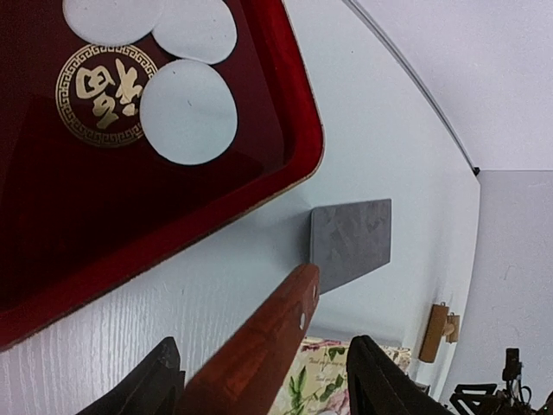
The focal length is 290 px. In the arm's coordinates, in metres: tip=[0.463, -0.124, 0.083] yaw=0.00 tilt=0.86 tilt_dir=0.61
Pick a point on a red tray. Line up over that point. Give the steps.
Red tray: pixel (97, 207)
Going straight down, the gripper lands at: (270, 351)
Offset right in the image ~ -0.040 m
Offset up in the image ~ 0.050 m
Image right, in the arm's axes = (cos(yaw), sin(yaw)) = (cos(0.00), sin(0.00)) = (1.000, 0.000)
Image up, in the arm's axes = (-sin(yaw), cos(yaw)) = (0.000, 1.000)
Move = offset right * image right + offset up * image up = -0.040 * (1.000, 0.000) + 0.050 * (0.000, 1.000) = (-0.040, 0.050) m
Target = tip + move = (0.463, -0.124) + (-0.040, 0.050) = (0.423, -0.074) m
Length of the move = sqrt((-0.040)**2 + 0.050**2) = 0.064 m
Already lined up (within 0.02 m)? 0.064 >= 0.02, so no
